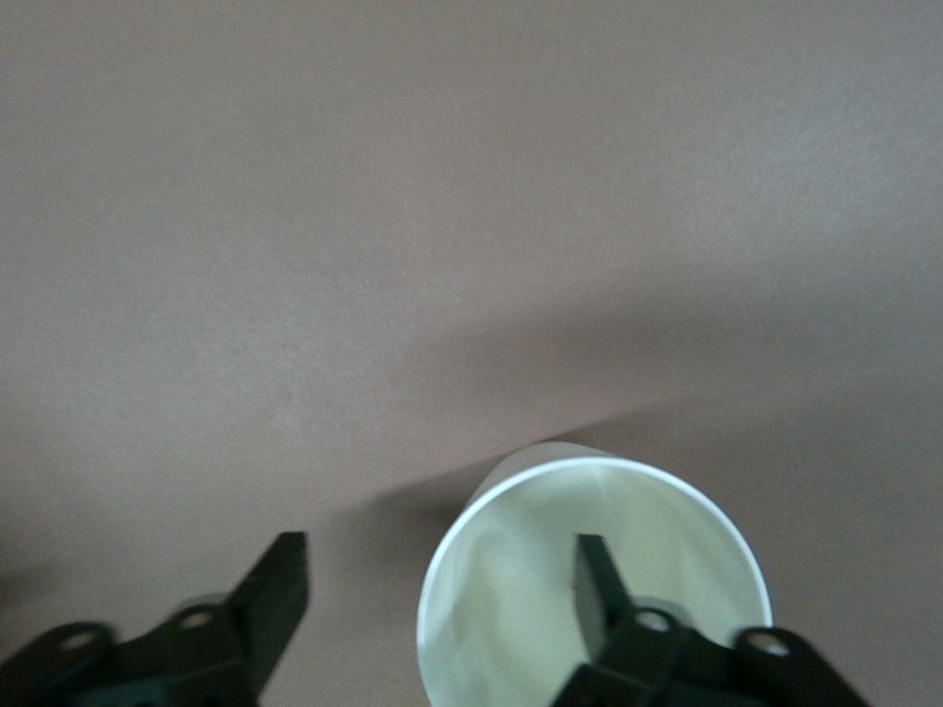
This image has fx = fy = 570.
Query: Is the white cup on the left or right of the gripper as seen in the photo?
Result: right
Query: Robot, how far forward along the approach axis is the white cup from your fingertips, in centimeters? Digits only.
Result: 1.0
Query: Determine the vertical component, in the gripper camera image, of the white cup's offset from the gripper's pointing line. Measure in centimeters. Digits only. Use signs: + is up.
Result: -2.6
